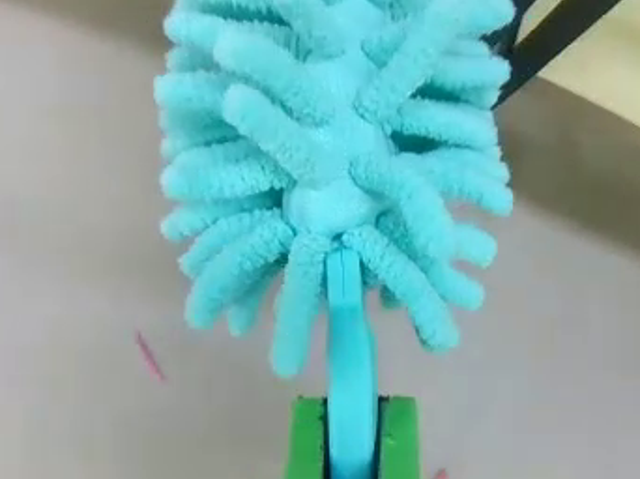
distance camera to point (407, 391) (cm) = 34.5
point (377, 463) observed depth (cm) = 12.3
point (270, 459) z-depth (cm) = 33.0
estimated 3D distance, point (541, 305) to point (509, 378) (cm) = 4.5
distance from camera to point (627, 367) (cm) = 36.4
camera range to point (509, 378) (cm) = 35.4
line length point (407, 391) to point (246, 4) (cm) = 26.1
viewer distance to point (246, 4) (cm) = 12.2
